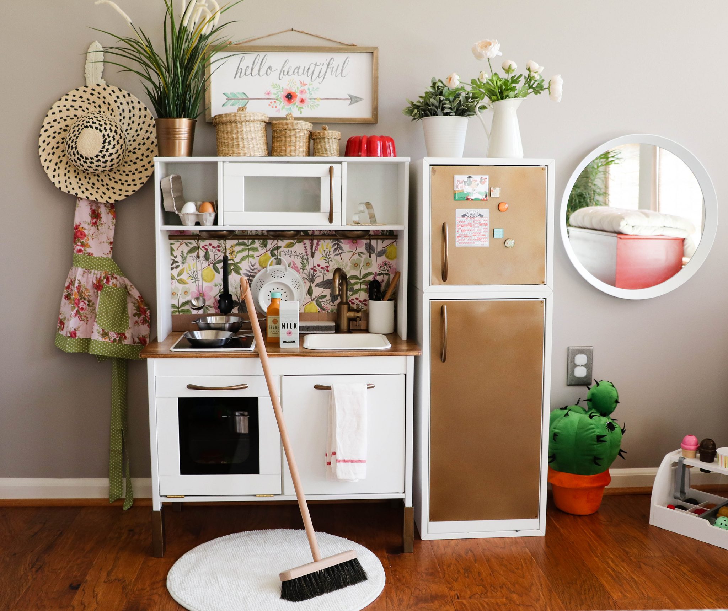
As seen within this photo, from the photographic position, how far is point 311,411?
2395 mm

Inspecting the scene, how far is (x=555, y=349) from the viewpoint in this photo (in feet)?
9.75

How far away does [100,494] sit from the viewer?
9.49 feet

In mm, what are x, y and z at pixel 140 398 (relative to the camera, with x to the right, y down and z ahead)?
(-1009, 420, 2891)

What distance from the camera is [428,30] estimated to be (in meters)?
2.74

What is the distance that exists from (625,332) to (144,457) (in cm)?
230

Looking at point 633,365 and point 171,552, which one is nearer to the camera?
point 171,552

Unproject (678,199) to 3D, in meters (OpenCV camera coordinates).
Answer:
(1.44, -0.48, 2.93)

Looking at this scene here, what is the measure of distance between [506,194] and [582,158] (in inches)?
26.1

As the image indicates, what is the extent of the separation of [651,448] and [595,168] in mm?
1359

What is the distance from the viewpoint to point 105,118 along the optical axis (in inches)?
103

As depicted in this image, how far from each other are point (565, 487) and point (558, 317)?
2.49 feet

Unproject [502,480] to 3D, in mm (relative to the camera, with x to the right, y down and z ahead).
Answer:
(552, 698, 2553)

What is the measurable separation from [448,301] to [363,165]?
2.23ft

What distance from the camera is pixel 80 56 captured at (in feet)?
8.77

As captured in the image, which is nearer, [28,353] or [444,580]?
[444,580]

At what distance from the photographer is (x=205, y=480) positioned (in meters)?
2.40

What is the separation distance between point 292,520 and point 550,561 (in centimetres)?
106

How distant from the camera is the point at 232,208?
253 cm

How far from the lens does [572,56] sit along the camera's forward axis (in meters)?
2.80

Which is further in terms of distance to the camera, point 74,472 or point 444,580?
point 74,472
